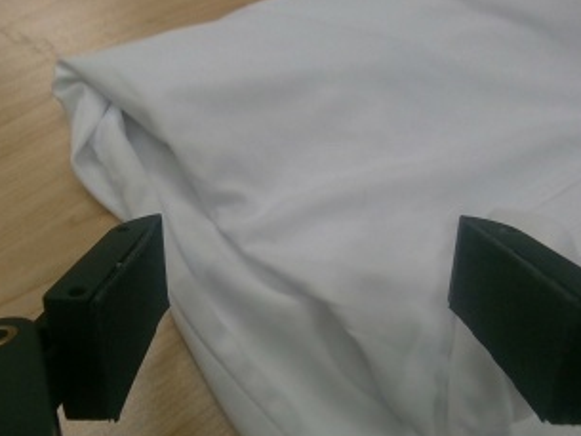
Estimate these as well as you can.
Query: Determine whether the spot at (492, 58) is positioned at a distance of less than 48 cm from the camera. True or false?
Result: true
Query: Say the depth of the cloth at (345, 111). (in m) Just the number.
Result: 0.164
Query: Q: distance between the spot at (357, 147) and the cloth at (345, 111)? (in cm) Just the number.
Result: 1.7
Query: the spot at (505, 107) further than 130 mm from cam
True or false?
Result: true
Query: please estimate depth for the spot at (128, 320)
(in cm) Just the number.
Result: 7.3
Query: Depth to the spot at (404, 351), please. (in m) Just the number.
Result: 0.103
